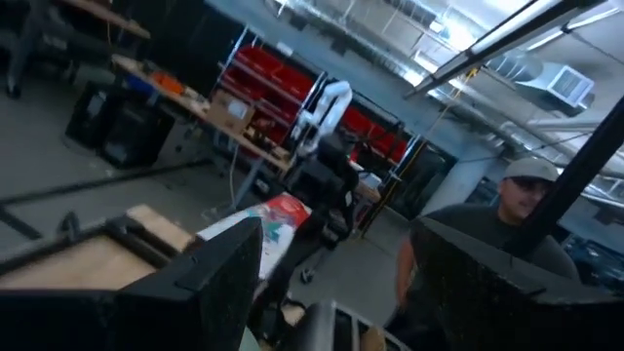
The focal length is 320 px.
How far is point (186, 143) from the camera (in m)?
3.996
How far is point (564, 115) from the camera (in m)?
3.736
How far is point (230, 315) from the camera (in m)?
0.077
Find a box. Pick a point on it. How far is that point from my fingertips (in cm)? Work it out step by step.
Where the fingertips would meet: at (343, 233), depth: about 11.0 cm
Box: at (230, 111), depth: about 267.6 cm
Ahead = object depth - fingertip depth = 267.6 - 11.0 = 256.6 cm
Right of the fingertips: about -71.8 cm
Down from the fingertips: about -58.5 cm
Distance = sqrt(ahead^2 + right^2 + down^2) = sqrt(256.6^2 + (-71.8)^2 + (-58.5)^2) = 272.8 cm
